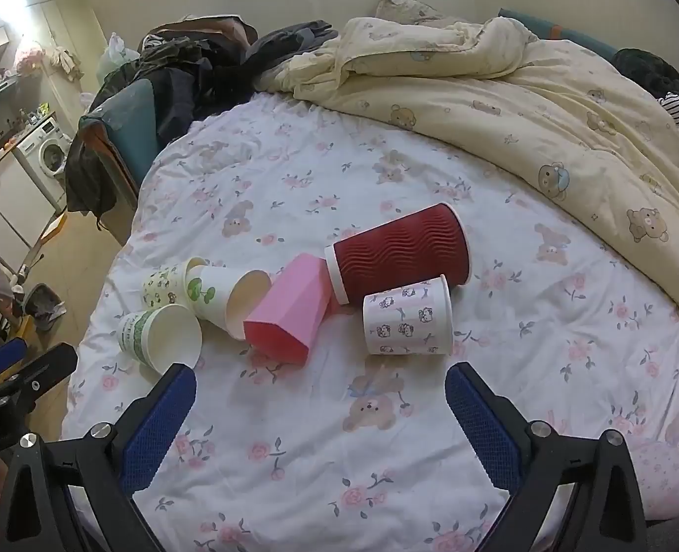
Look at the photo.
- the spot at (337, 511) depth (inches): 6.9
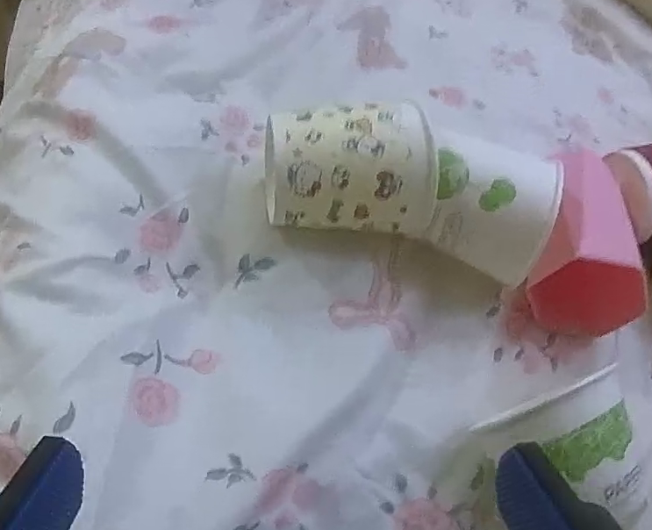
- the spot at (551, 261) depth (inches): 9.7
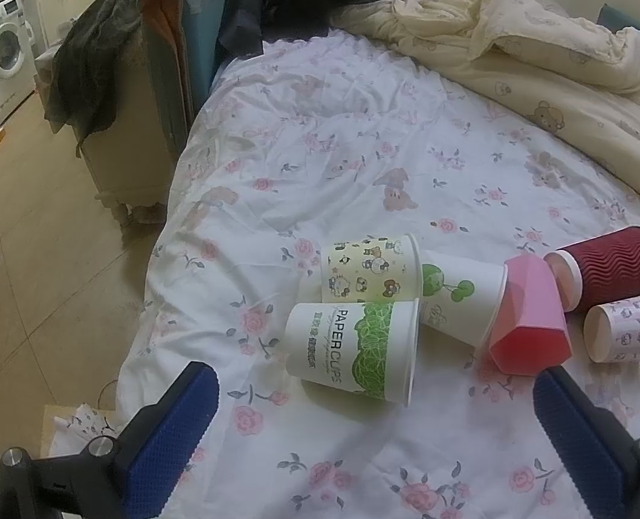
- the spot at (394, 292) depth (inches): 10.1
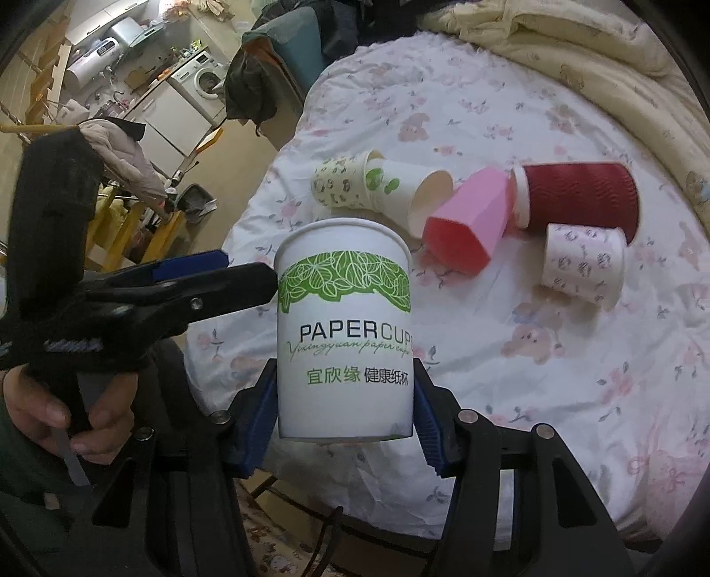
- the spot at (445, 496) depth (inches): 6.0
